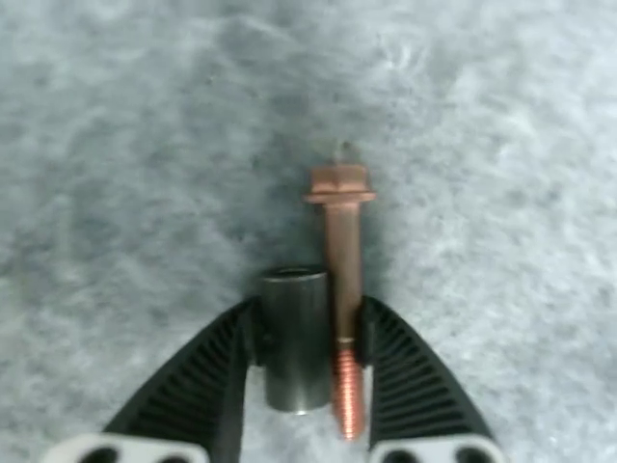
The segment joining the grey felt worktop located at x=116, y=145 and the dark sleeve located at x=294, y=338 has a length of 3.0 in.
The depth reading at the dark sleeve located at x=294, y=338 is 4.5 in.
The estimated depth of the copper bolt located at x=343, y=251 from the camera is 5.0 in.
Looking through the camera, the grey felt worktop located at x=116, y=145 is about 5.0 in away.
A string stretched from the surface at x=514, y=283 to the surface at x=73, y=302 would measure 5.4 in.
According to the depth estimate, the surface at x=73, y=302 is 5.1 in from the camera.
